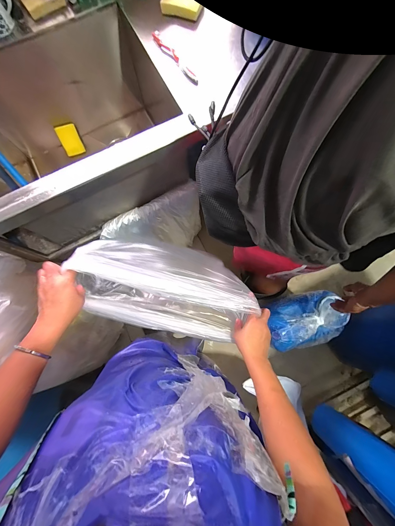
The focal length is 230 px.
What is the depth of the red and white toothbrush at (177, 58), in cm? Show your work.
Edge pixels: (152, 33), (198, 83)
Physical size across the line of sight ≈ 17.3 cm
Apparent size = √((198 - 152)² + (83 - 33)²) = 68 px
Depth = focal length × physical size / apparent size = 230 × 17.3 / 68 = 58.5 cm
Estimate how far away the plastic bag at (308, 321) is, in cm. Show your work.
Edge pixels: (269, 331), (350, 315)
Physical size across the line of sight ≈ 32.2 cm
Apparent size = √((350 - 269)² + (331 - 315)²) = 83 px
Depth = focal length × physical size / apparent size = 230 × 32.2 / 83 = 89.2 cm
